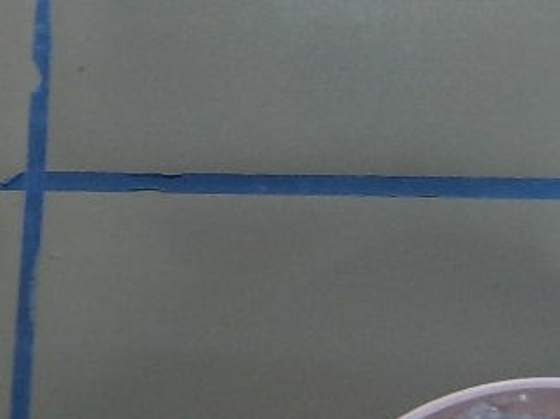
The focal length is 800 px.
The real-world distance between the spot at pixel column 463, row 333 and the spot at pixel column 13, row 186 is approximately 22.9 centimeters.
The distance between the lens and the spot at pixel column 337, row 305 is 38.4 centimeters.
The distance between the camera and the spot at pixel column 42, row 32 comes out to 40.1 centimeters.
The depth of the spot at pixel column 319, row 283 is 38.6 centimeters.
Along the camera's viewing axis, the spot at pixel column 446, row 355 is 38.1 centimeters out.
